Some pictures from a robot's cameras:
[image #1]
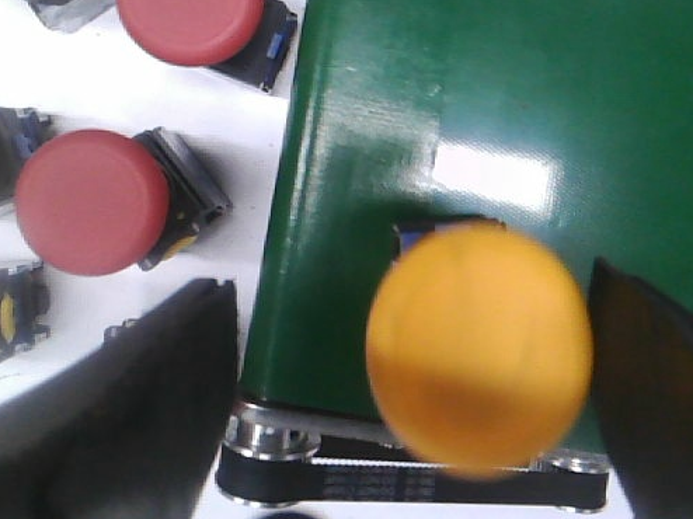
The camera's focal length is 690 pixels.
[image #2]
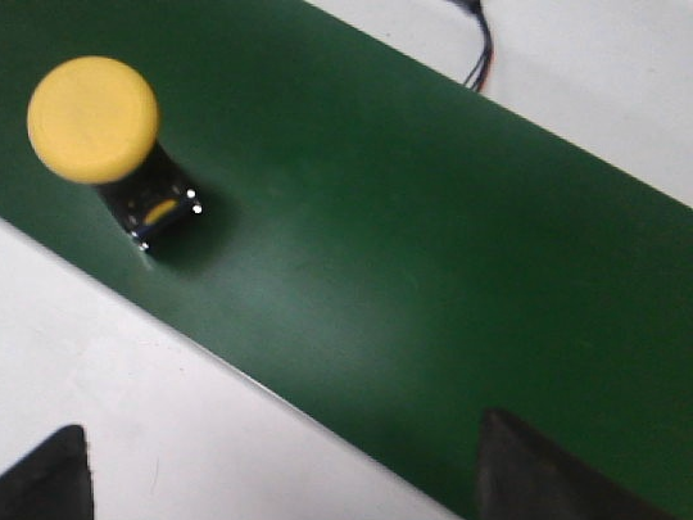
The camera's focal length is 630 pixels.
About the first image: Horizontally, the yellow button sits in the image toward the right.
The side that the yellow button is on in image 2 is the left.
